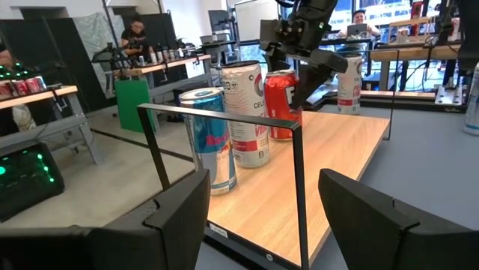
Operator: If I wanted my jaws lined up with the red can @ (x=281, y=79), how far would I slide sideways?
Robot: right 5.9cm
Operator: How far ahead of your fingertips is the red can @ (x=281, y=79), counting only the way the gripper faces?
Robot: 33.6cm
